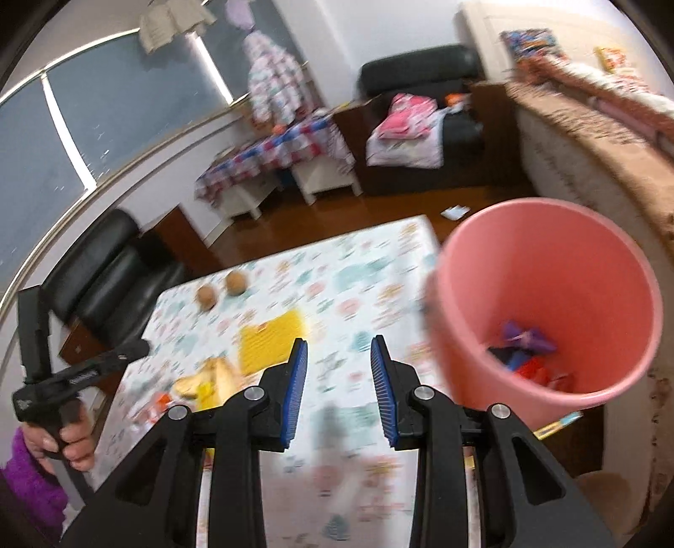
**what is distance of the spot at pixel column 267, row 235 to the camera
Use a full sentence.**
The depth of the spot at pixel column 267, row 235 is 168.9 centimetres.

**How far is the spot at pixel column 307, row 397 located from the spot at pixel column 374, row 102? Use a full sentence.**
The straight-line distance between the spot at pixel column 307, row 397 and the spot at pixel column 374, row 102 is 149.9 centimetres.

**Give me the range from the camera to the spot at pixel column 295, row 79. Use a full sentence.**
The estimated depth of the spot at pixel column 295, row 79 from the camera is 138.7 centimetres.

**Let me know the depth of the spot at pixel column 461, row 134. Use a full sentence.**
The spot at pixel column 461, row 134 has a depth from the camera of 99.0 centimetres.

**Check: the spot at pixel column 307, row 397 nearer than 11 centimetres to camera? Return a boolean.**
false

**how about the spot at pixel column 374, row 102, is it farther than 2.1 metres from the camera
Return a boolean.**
false

